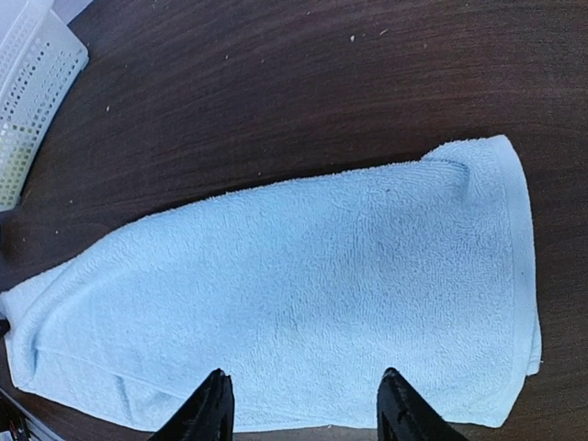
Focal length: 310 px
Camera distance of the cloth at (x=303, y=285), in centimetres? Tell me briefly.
Roughly 18.0 centimetres from the viewpoint.

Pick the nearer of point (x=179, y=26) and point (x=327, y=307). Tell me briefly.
point (x=327, y=307)

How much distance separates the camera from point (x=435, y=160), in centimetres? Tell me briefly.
Roughly 16.1 centimetres.

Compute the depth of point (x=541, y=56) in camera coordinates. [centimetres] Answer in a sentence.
That's 15.1 centimetres.

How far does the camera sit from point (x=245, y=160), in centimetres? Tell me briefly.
About 21.4 centimetres from the camera.

